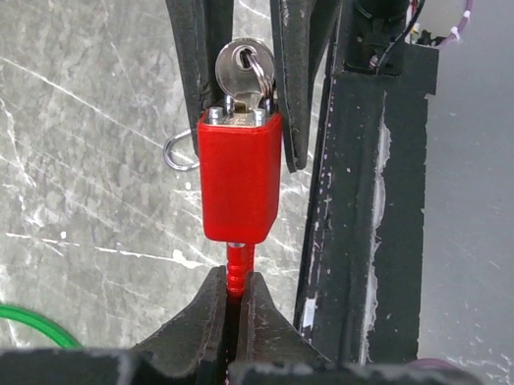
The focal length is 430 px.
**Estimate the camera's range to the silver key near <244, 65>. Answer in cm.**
The camera is 9.9 cm from the silver key near <244, 65>.

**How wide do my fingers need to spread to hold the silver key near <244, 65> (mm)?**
Roughly 14 mm.

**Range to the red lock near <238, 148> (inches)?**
Estimated at 3.8 in.

